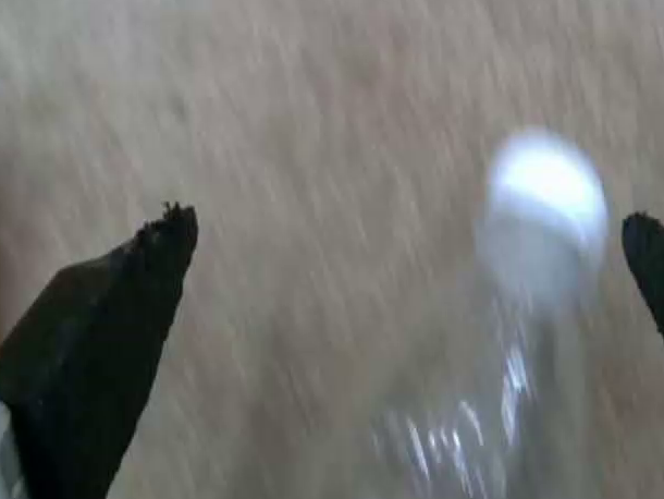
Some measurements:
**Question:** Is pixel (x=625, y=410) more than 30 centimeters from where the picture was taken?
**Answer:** Nope.

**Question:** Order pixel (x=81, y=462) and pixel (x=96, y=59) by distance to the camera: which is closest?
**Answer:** pixel (x=81, y=462)

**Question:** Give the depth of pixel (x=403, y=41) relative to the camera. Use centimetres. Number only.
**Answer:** 19.0

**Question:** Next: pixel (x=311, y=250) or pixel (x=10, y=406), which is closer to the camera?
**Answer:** pixel (x=10, y=406)

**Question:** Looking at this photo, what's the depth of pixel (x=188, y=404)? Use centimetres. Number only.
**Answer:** 15.8

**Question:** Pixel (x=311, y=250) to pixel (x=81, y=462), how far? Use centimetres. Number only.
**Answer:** 9.6

